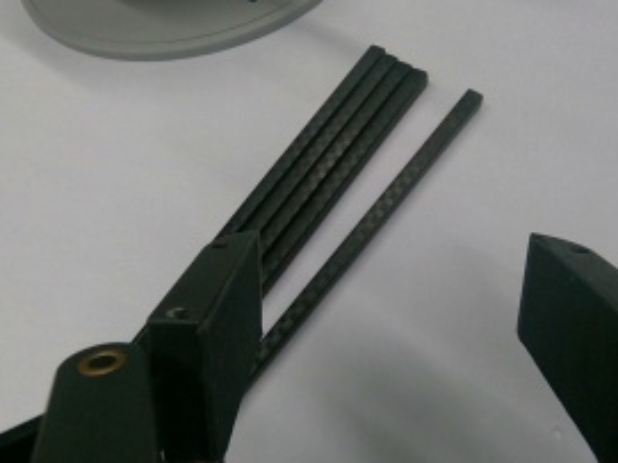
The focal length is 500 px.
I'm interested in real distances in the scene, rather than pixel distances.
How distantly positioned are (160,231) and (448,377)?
9.7cm

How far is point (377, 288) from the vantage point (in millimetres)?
142

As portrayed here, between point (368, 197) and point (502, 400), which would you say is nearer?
point (502, 400)

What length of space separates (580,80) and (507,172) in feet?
0.165

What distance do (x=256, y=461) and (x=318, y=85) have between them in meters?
0.127

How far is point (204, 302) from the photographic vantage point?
0.071 meters

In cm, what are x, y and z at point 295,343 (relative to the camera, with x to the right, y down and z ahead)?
(-0.4, 3.1, 13.7)

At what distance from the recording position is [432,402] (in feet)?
0.409

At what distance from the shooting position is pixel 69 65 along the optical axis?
206 mm

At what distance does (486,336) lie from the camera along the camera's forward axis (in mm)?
131

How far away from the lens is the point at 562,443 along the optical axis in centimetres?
11.6

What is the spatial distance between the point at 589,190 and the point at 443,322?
64 millimetres

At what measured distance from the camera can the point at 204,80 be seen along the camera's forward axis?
0.192 metres

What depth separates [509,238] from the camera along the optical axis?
144mm

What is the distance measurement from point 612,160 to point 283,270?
0.110 meters

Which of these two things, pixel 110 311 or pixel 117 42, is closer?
pixel 110 311

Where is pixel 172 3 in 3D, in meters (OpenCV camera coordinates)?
(-0.057, -0.095, 0.210)

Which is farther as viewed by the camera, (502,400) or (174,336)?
(502,400)

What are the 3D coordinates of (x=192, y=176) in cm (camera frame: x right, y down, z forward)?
(-3.9, -1.8, 16.9)

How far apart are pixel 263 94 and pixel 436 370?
0.115m

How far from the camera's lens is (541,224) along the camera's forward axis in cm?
14.4

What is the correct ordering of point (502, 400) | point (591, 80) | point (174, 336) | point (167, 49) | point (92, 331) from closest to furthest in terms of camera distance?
point (174, 336), point (502, 400), point (92, 331), point (591, 80), point (167, 49)

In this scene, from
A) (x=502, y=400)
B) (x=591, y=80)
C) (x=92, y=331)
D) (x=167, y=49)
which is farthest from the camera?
(x=167, y=49)
